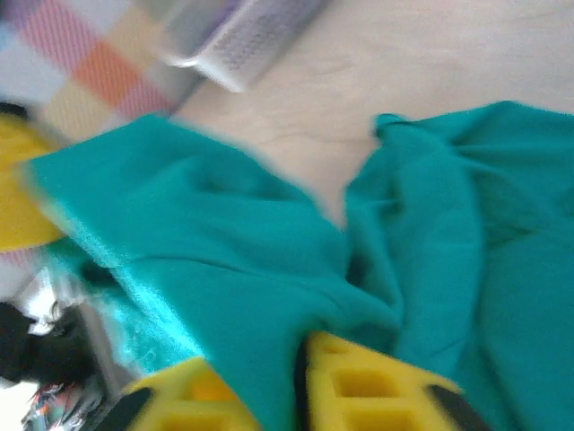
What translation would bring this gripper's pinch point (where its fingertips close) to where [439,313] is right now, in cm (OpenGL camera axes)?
(10.3, -2.9, -14.0)

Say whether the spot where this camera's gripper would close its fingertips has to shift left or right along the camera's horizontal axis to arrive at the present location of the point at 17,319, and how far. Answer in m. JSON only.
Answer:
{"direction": "left", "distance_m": 0.306}

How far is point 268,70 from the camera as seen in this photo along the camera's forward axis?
56.4 centimetres

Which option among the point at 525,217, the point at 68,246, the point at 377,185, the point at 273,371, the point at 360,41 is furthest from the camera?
the point at 360,41

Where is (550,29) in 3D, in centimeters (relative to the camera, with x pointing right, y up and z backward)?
(25.0, 17.6, -32.8)

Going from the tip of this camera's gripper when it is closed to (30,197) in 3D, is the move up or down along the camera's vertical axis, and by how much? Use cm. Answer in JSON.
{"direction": "up", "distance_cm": 4.2}

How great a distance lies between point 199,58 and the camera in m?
0.482

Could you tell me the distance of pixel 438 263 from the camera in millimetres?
249

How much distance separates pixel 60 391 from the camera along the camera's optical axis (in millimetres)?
458

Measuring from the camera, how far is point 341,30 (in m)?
0.509

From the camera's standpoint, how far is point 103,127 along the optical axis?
66.2 cm

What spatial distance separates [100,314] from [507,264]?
493 millimetres

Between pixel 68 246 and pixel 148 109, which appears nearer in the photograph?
pixel 68 246

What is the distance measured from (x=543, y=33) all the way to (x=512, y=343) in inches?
11.49

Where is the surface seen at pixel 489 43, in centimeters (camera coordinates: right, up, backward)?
(21.2, 17.7, -35.8)

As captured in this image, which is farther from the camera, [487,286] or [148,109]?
[148,109]

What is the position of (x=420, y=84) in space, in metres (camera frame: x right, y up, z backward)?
(0.149, 0.143, -0.381)

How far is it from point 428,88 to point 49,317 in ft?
2.085

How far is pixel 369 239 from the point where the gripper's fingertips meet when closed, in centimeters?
19.7

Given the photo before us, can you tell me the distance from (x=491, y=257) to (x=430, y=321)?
70 mm

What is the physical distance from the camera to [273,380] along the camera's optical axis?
6.7cm

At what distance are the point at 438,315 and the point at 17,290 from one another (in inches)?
30.42

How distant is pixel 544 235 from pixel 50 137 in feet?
0.991

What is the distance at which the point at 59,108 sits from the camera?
1.997ft

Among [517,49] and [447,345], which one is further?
[517,49]

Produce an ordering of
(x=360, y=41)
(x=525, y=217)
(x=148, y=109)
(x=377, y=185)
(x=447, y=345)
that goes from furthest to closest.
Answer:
(x=148, y=109) → (x=360, y=41) → (x=377, y=185) → (x=525, y=217) → (x=447, y=345)

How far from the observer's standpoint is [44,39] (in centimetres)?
56.0
